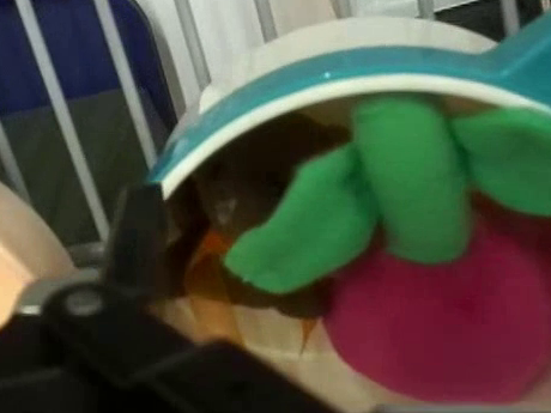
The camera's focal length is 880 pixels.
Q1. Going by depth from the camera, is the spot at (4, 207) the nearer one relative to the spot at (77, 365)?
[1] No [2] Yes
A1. 1

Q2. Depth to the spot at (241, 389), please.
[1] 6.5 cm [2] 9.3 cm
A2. 2

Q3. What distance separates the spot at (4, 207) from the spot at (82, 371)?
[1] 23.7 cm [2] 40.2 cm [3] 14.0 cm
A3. 3

